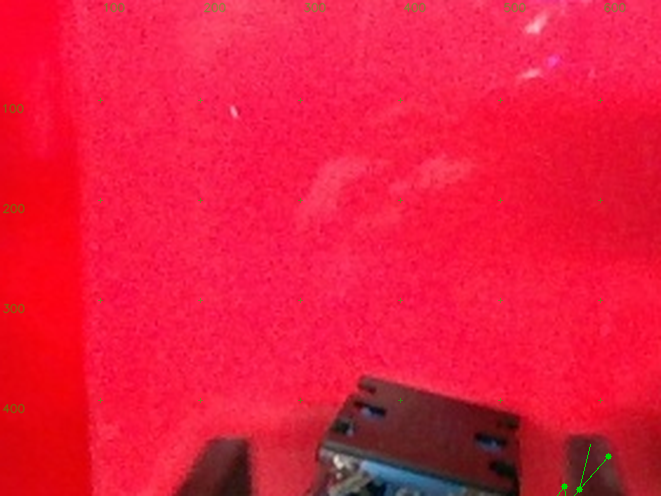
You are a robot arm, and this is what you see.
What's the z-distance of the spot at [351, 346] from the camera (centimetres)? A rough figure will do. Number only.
18

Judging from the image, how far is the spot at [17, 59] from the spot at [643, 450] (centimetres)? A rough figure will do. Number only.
13

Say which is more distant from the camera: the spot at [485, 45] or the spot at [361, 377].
spot at [361, 377]

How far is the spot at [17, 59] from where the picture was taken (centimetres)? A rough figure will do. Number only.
17

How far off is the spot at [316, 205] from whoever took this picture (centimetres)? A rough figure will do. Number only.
17

